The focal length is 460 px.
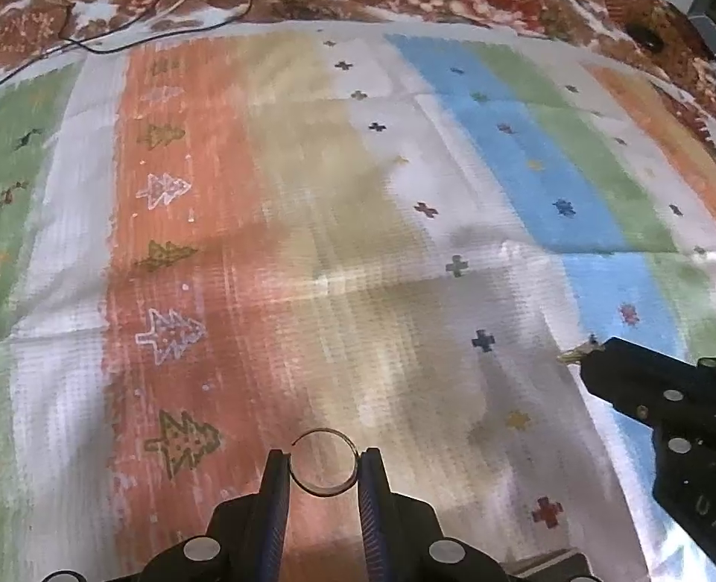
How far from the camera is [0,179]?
312 millimetres

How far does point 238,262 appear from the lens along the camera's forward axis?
0.950 ft

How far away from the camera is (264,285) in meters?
0.283

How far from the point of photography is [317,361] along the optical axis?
0.263 m

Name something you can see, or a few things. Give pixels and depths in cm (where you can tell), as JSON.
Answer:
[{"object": "striped cloth", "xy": [166, 235], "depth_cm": 30.0}, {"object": "thin metal ring", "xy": [326, 463]}]

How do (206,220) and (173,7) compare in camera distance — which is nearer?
(206,220)

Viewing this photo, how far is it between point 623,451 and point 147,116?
0.467 metres

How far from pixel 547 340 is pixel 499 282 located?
52 mm

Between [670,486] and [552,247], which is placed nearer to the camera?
[670,486]

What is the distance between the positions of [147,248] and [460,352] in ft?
0.716

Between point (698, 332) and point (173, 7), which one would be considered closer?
point (698, 332)

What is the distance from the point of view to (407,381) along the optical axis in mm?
263

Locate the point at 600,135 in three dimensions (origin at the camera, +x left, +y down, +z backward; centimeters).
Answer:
(-29.7, -19.9, -48.5)

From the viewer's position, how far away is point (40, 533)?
170 mm

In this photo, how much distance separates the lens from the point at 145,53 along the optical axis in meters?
0.443

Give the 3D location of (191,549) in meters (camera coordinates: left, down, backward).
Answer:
(0.031, 0.048, -0.071)

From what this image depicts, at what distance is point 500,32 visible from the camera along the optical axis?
0.624m

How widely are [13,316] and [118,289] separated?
0.262 feet
